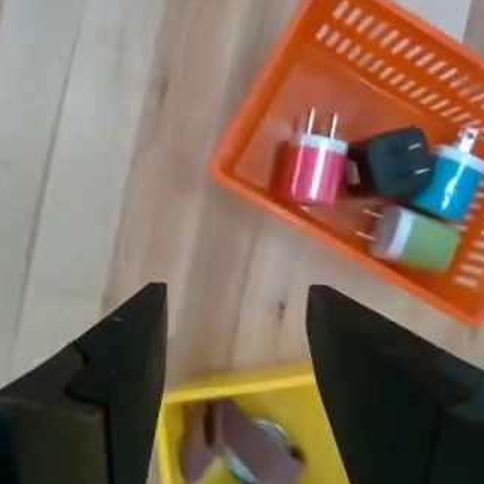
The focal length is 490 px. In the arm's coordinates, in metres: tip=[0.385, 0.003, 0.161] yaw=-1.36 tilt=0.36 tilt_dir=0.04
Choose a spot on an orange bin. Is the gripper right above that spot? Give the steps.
Orange bin: at (418, 174)
Going straight down, the gripper lands at: (191, 253)
Offset right in the image ≈ 0.113 m
Offset up in the image ≈ 0.043 m
Image right, in the arm's axes = (cos(yaw), sin(yaw)) = (cos(-1.36), sin(-1.36)) = (0.209, -0.978)
Image up, in the arm's axes = (-sin(yaw), cos(yaw)) = (0.978, 0.209)
Move = offset right × image right + offset up × image up = 0.113 × (0.209, -0.978) + 0.043 × (0.978, 0.209) = (0.066, -0.102) m
Target = tip + move = (0.385, 0.003) + (0.066, -0.102) = (0.451, -0.099) m
Distance to move = √(0.066² + (-0.102)²) = 0.121 m
Lined up (within 0.02 m)? 0.121 ≥ 0.02, so no
